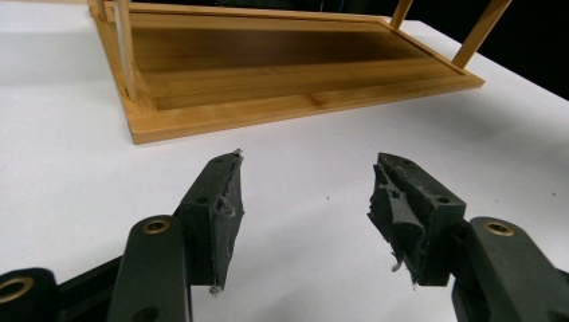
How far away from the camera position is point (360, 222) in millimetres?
188

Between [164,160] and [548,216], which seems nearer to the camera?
[164,160]

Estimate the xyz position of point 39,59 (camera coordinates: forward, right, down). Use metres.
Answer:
(0.229, -0.194, -0.080)

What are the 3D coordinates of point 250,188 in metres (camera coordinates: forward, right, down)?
(0.187, -0.022, 0.017)

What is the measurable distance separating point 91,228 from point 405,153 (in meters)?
0.24

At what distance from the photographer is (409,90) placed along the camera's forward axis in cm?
33.7

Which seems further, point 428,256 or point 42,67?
point 42,67

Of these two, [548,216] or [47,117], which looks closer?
[47,117]

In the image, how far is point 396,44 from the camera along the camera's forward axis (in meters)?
0.46

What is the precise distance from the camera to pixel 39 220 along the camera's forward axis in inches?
5.54

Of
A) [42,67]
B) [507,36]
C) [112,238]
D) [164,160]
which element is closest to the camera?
[112,238]

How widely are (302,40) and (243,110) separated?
0.641 feet

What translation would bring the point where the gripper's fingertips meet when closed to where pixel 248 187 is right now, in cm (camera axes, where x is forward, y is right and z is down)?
(7.4, -3.2, 0.9)

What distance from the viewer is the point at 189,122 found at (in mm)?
205

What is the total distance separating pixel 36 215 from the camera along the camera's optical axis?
142mm

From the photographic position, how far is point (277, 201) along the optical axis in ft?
0.60

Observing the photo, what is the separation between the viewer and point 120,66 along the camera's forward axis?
0.770 ft

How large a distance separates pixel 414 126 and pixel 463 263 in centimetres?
24.9

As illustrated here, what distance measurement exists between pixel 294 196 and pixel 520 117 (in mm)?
369

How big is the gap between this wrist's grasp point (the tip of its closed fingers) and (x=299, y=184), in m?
0.09

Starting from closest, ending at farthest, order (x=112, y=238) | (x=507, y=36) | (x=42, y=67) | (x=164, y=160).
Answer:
(x=112, y=238) → (x=164, y=160) → (x=42, y=67) → (x=507, y=36)

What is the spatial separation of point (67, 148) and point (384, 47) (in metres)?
0.41

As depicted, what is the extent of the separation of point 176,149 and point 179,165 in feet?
0.05

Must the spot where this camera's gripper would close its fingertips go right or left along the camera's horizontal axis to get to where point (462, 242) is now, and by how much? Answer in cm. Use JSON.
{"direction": "right", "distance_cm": 3.4}

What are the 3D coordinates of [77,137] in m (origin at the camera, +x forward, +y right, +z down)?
(0.183, -0.132, -0.015)

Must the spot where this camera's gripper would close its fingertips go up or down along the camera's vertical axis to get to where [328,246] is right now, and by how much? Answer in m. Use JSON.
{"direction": "down", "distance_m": 0.042}

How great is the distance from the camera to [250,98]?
0.827 ft
